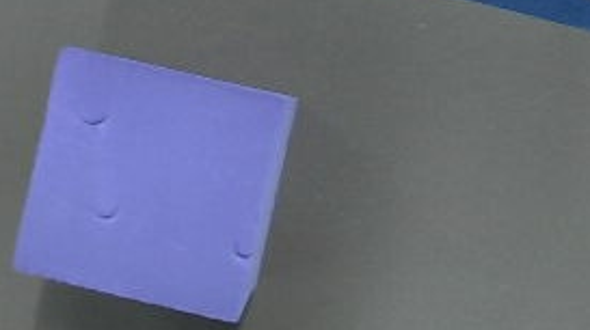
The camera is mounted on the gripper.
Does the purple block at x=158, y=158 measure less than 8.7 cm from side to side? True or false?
true
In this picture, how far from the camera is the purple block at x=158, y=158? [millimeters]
270 mm
